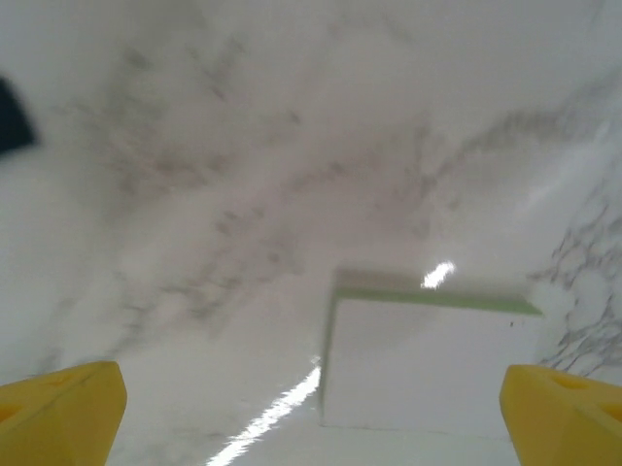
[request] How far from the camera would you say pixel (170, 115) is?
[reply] 5.1 inches
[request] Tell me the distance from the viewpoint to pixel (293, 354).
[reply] 5.9 inches
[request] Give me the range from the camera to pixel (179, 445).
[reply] 6.1 inches
